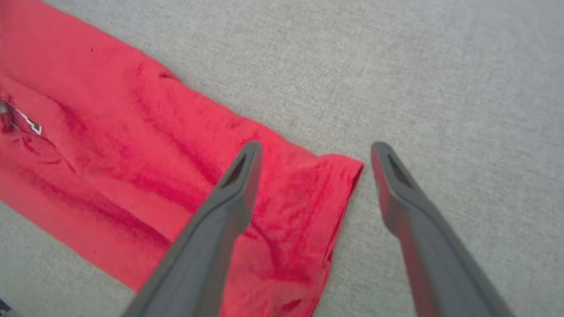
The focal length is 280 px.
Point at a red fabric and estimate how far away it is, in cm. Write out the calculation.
Position in the image: (108, 179)
Edges: (85, 258), (179, 81)
Span in pixels = sqrt((179 - 85)^2 + (258 - 81)^2) = 200 px
Real span ≈ 13.1 cm
Depth = focal length * real span / span in pixels = 280 * 13.1 / 200 = 18.3 cm
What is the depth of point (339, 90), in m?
0.20
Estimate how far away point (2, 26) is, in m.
0.25
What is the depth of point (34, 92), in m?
0.21
